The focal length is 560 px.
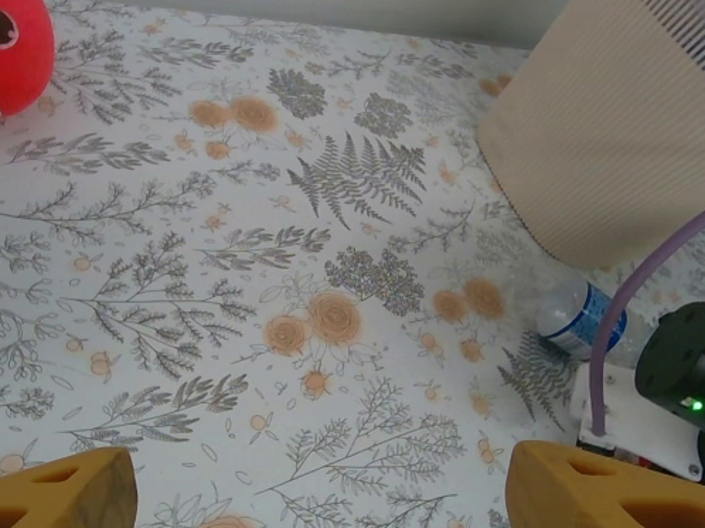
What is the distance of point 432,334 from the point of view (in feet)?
1.43

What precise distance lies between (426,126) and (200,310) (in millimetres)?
322

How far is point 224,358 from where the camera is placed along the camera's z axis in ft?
1.15

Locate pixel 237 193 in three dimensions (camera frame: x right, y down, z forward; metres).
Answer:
(-0.089, -0.054, 0.423)

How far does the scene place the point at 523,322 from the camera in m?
0.49

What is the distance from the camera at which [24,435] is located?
279 mm

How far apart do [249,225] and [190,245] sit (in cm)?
5.0

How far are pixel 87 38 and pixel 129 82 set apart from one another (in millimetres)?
53

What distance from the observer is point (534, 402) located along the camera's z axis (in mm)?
447

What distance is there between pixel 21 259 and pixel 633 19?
461 mm

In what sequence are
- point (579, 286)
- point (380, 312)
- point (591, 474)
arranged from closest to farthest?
point (591, 474) → point (380, 312) → point (579, 286)

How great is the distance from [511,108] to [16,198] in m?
0.44

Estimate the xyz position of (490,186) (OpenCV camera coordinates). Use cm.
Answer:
(13.6, -7.7, 56.6)

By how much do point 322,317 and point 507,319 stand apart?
6.81 inches

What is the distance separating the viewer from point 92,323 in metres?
0.32

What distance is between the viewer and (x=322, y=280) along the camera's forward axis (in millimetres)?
416

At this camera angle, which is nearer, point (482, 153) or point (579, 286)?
point (579, 286)

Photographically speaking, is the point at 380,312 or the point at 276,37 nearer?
the point at 380,312

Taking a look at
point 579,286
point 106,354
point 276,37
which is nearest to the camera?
point 106,354

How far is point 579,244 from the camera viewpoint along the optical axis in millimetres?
523

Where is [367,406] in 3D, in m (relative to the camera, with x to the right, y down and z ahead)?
(0.010, 0.097, 0.379)

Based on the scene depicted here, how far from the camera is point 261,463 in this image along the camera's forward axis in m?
0.33

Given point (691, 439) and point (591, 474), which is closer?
point (591, 474)
